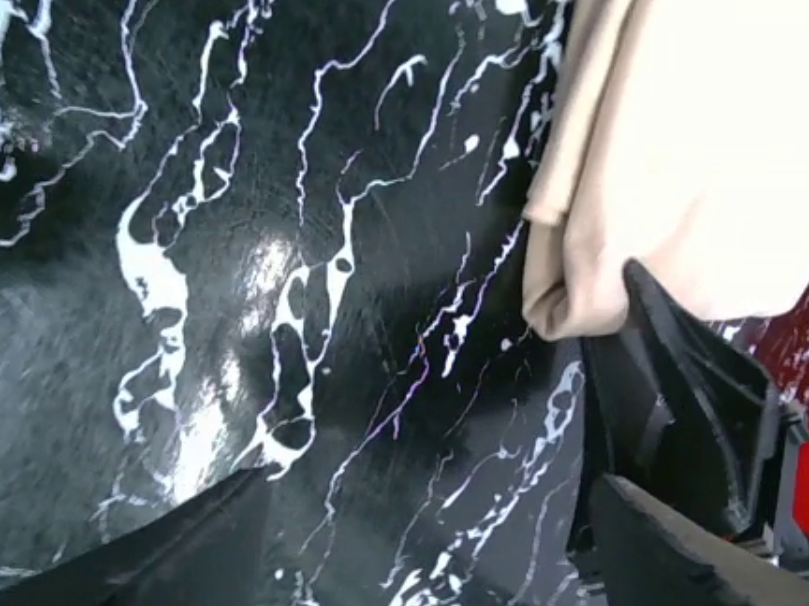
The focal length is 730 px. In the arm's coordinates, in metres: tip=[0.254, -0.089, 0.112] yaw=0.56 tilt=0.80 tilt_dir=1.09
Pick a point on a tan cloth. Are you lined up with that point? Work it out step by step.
Tan cloth: at (725, 60)
Going straight down, the gripper lands at: (199, 326)
Error right in the picture ≈ 0.232 m
Error up in the picture ≈ 0.067 m
Picture right, in the arm's axes = (cos(yaw), sin(yaw)) = (cos(0.56), sin(0.56)) = (0.847, 0.531)
Picture up, in the arm's axes = (-sin(yaw), cos(yaw)) = (-0.531, 0.847)
Move = error right × picture right + error up × picture up = 0.232 × (0.847, 0.531) + 0.067 × (-0.531, 0.847) = (0.161, 0.180) m
New position = tip + move = (0.254, -0.089) + (0.161, 0.180) = (0.415, 0.091) m
Distance to move = √(0.161² + 0.180²) = 0.241 m
Lined up (within 0.02 m)? 0.241 ≥ 0.02, so no
